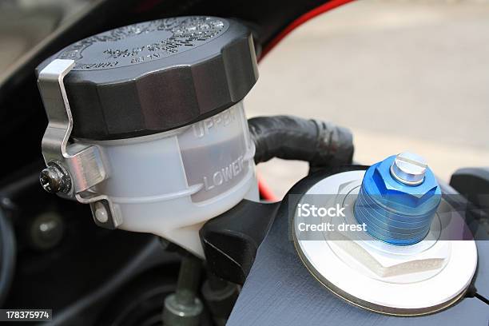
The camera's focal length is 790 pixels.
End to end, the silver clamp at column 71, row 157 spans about 1.7 in.
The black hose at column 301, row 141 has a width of 0.5 in.
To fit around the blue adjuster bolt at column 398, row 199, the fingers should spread 0.9 in.
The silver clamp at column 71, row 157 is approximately 0.5 in in width.
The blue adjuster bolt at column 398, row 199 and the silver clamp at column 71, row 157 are 3.3 in apart.
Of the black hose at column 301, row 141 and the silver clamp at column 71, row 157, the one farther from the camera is the black hose.
